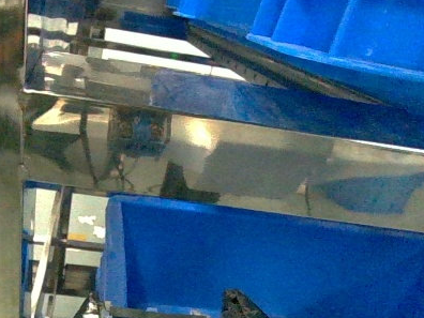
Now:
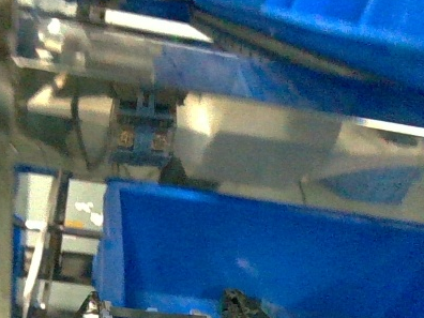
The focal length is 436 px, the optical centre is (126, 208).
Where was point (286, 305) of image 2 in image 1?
[287, 314]
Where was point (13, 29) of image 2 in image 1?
[22, 61]
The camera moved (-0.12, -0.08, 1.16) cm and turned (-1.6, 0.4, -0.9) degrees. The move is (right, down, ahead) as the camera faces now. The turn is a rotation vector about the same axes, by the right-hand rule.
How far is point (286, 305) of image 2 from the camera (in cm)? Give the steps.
Match in image 1: (287, 314)
Lens distortion: small
With the camera's turn undone = (287, 314) rotated by (1.6, -0.4, 0.9) degrees = (281, 303)
Shift in x = 281 - 286 = -5 px, too small to triangulate
Depth ~ 65.5 cm
